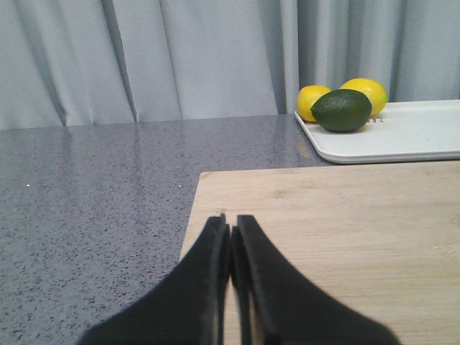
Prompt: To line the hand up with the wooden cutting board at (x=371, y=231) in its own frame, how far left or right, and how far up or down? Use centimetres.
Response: The in-plane displacement from the gripper axis to the wooden cutting board at (x=371, y=231) amounts to 10.6 cm to the right and 7.2 cm down.

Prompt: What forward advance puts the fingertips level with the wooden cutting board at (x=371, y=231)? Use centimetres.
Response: 12.9 cm forward.

